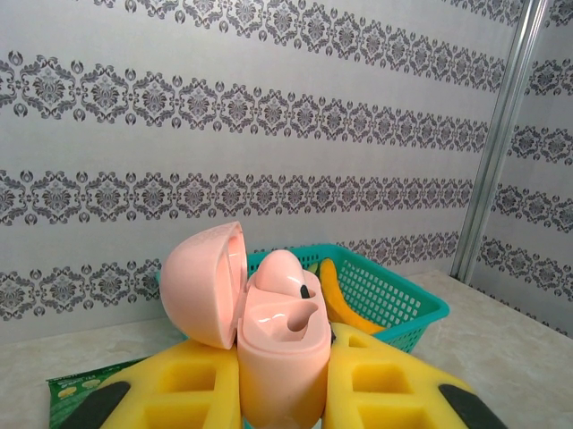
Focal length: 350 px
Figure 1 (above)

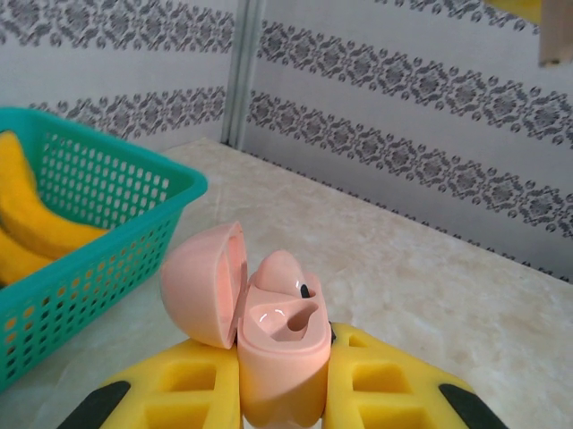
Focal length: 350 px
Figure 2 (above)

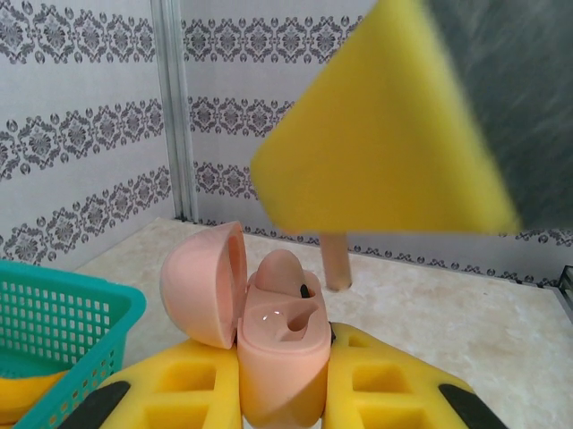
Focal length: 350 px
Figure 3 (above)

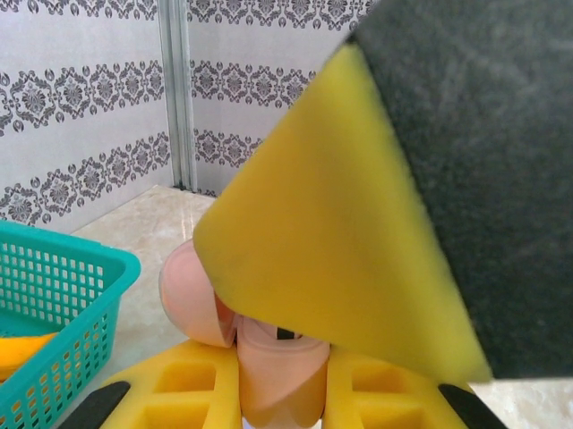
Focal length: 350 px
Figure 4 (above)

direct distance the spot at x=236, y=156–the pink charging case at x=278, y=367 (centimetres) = 68.1
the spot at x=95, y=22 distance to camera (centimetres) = 51.3
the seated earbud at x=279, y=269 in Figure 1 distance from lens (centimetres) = 9.5
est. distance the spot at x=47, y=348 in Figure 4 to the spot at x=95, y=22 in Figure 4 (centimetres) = 48.4
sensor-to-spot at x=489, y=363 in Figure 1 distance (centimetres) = 54.8
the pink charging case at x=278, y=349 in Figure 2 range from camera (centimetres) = 6.8
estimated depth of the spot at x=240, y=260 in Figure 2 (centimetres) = 10.0
